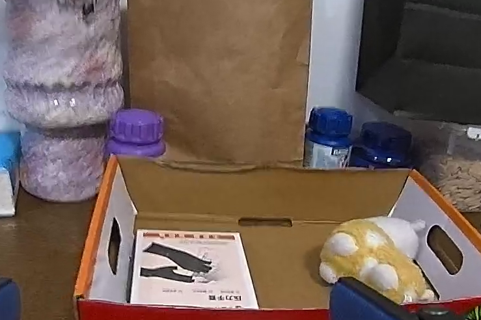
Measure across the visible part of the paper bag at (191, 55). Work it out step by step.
Physical span ≈ 20.2 cm
Opposite edges: (128, 53), (308, 61)
Apparent span = √((308 - 128)² + (61 - 53)²) = 180 px
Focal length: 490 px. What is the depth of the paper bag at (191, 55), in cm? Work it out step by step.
Distance from the camera = focal length × physical span / apparent span = 490 × 20.2 / 180 = 55.0 cm
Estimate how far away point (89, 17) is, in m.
0.456
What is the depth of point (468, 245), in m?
0.370
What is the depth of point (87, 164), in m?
0.527
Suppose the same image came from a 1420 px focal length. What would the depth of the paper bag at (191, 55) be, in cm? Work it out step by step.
Distance from the camera = focal length × physical span / apparent span = 1420 × 20.2 / 180 = 159.4 cm
